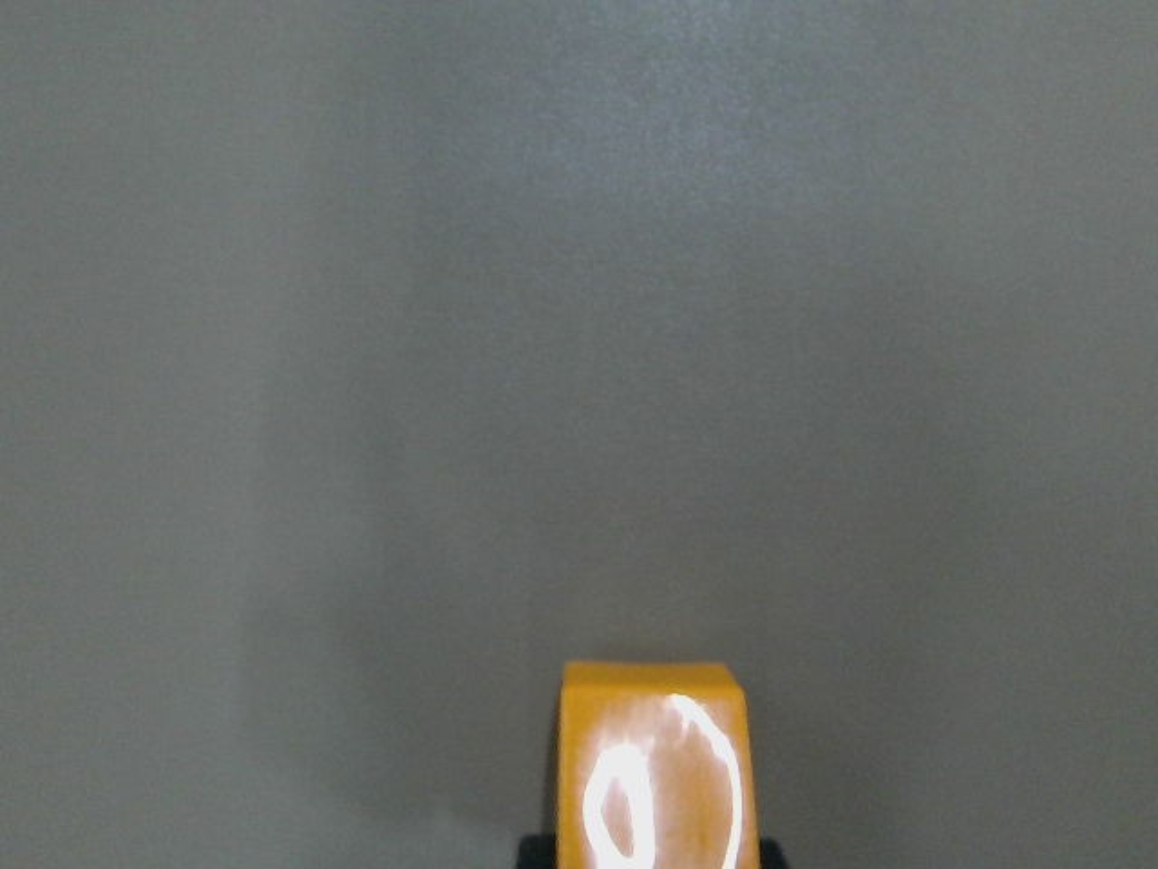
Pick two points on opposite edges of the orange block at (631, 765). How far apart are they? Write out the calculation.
Physical size ≈ 3.2 cm
Edge pixels: (560, 765), (749, 765)
Size in pixels = 749 - 560 = 189 px
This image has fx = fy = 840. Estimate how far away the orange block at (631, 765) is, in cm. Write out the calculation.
Depth = focal length · physical size / size in pixels = 840 · 3.2 / 189 = 14.2 cm
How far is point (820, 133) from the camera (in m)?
0.173
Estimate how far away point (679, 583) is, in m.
0.170
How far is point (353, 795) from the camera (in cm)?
16.8
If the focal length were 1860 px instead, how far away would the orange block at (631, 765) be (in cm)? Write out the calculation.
Depth = focal length · physical size / size in pixels = 1860 · 3.2 / 189 = 31.5 cm
